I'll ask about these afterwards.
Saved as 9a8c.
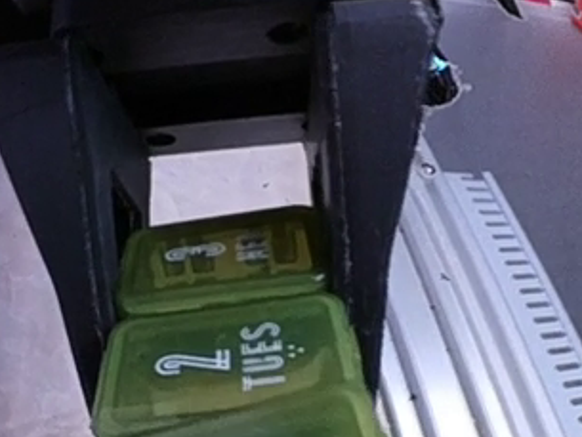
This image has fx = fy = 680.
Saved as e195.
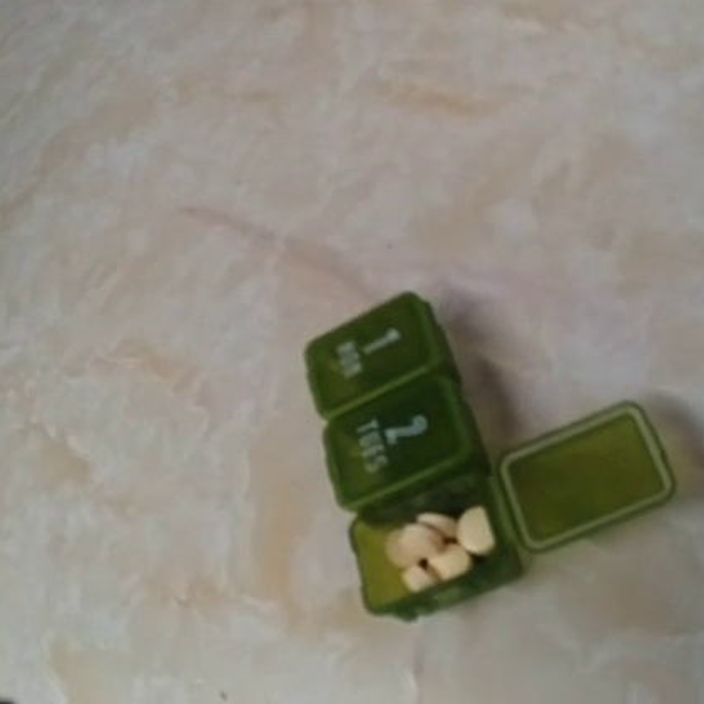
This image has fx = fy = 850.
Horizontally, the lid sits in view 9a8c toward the left.
